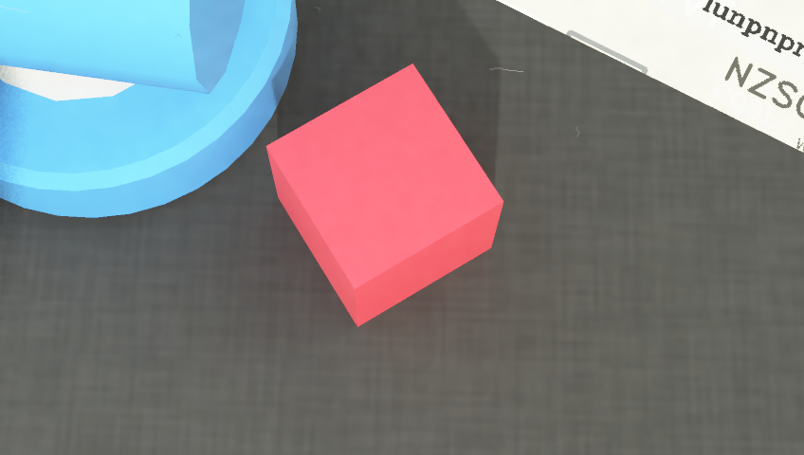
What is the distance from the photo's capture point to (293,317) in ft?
1.440

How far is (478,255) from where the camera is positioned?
1.460ft

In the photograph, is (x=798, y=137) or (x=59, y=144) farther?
(x=798, y=137)

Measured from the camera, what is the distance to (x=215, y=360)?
0.435 meters

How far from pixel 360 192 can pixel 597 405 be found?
100mm

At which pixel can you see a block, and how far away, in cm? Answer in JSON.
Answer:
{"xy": [385, 193], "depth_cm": 40.0}

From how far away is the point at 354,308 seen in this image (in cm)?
41.9

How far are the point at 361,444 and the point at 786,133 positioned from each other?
0.167 metres

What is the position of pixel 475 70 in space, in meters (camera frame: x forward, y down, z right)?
(0.462, -0.050, 0.024)

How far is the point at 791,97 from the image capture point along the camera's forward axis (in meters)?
0.461

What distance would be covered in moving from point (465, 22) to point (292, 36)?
0.059 metres

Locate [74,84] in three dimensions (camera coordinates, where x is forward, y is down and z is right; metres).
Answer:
(0.410, -0.041, -0.093)

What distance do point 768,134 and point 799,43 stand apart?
0.034 meters

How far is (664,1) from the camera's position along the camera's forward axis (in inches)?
18.49

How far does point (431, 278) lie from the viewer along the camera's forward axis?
436 millimetres

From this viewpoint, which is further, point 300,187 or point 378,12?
point 378,12

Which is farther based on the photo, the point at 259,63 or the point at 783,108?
the point at 783,108

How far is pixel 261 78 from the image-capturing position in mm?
426
